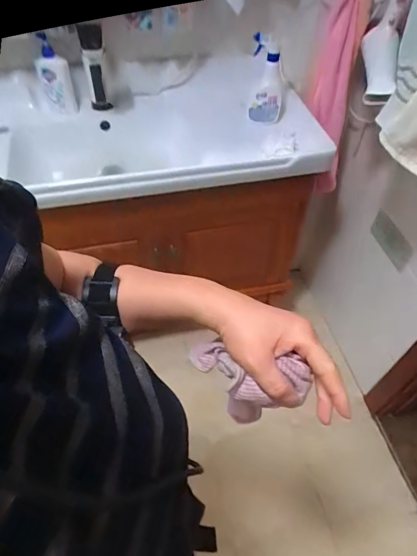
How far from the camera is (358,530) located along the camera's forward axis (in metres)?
1.186

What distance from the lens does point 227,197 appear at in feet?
3.301

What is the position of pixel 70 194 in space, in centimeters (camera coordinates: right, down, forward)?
(-30.2, -18.4, 86.0)

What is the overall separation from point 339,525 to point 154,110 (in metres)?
1.403

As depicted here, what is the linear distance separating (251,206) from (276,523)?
968 millimetres

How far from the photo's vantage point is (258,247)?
1.181 m

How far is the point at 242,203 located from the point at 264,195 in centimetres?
6.2

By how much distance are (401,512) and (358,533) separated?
0.156m

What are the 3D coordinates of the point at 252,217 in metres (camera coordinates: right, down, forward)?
(0.123, -0.171, 1.095)

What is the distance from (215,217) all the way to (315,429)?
32.37 inches

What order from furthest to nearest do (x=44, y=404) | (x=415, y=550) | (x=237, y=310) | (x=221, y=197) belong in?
(x=415, y=550) → (x=221, y=197) → (x=237, y=310) → (x=44, y=404)

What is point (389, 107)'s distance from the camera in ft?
2.574

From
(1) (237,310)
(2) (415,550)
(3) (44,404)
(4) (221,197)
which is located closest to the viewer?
(3) (44,404)

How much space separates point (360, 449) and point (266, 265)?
0.700 metres

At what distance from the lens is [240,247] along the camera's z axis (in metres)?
1.171

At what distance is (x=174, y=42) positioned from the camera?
1.016 meters

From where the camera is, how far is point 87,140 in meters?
1.123

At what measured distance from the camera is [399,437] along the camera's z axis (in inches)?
53.97

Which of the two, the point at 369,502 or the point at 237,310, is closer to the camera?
the point at 237,310

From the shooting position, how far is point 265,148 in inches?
41.27

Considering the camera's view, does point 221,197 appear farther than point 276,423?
No

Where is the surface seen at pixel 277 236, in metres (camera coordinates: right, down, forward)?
(0.207, -0.124, 1.177)

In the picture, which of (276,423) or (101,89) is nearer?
(101,89)
